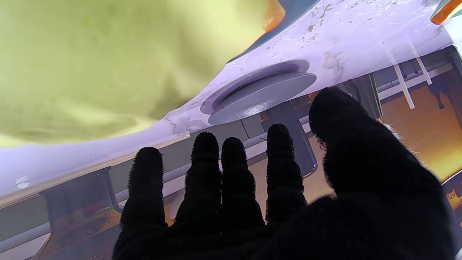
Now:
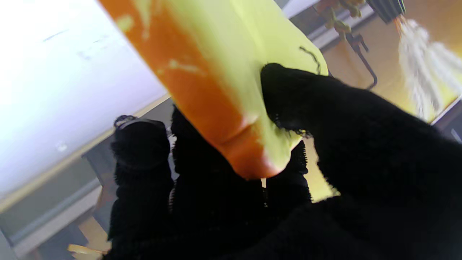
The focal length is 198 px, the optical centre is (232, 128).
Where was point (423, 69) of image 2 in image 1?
hidden
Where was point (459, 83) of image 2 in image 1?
hidden
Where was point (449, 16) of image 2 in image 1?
[416, 128]
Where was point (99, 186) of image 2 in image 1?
[47, 231]
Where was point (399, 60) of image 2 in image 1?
hidden
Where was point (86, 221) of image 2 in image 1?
out of view
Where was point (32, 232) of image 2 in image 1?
out of view
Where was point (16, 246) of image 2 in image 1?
out of view
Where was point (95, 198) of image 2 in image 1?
[37, 245]
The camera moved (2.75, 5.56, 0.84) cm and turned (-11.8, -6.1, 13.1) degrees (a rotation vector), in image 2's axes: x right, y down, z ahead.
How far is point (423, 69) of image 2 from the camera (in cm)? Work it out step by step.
Match in image 1: hidden, so can't triangulate
Estimated depth ≈ 57.2 cm
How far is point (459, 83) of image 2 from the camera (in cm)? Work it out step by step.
Match in image 1: hidden, so can't triangulate
Estimated depth ≈ 57.6 cm
